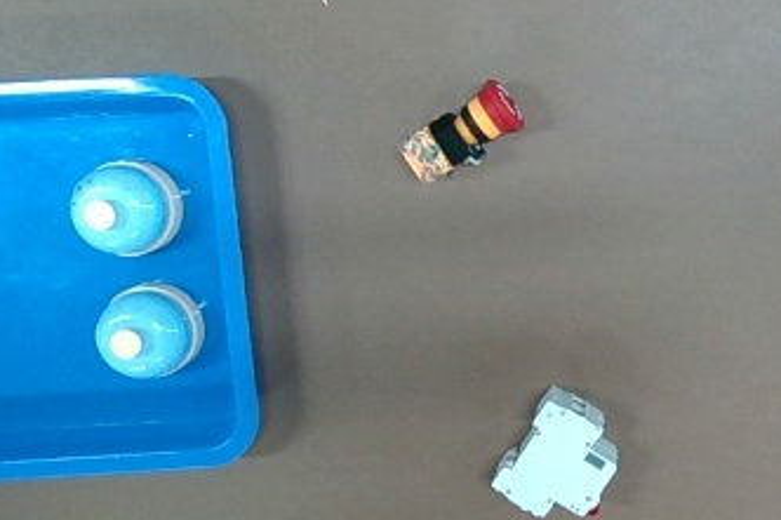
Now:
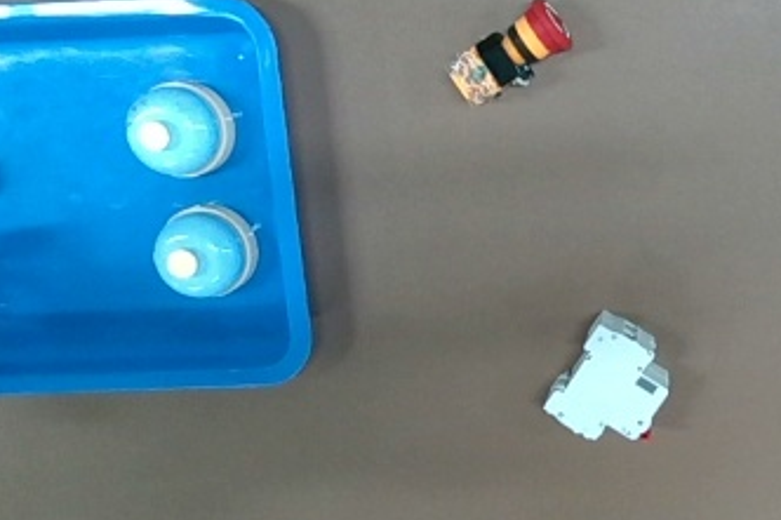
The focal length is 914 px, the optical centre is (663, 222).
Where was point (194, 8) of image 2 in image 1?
[143, 87]
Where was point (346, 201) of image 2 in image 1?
[295, 278]
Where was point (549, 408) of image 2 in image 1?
[497, 485]
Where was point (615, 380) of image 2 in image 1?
[563, 455]
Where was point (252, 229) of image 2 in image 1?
[199, 307]
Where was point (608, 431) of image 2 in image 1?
[556, 508]
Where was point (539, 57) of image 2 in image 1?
[491, 137]
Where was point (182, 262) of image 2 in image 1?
[125, 342]
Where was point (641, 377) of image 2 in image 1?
[589, 453]
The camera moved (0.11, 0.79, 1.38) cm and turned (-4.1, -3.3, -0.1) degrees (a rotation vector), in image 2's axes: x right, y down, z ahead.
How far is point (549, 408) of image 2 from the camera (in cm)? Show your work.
Same point in image 1: (497, 485)
Lens distortion: small
Corrected for the turn = (497, 485) rotated by (4.1, 3.3, 0.1) degrees = (553, 413)
Shift in y = 413 - 408 = 5 px, too small to triangulate
Depth ≈ 62.3 cm
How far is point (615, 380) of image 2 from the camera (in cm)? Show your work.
Same point in image 1: (563, 455)
Lens distortion: small
Corrected for the turn = (563, 455) rotated by (4.1, 3.3, 0.1) degrees = (617, 385)
Shift in y = 385 - 380 = 5 px, too small to triangulate
Depth ≈ 61.7 cm
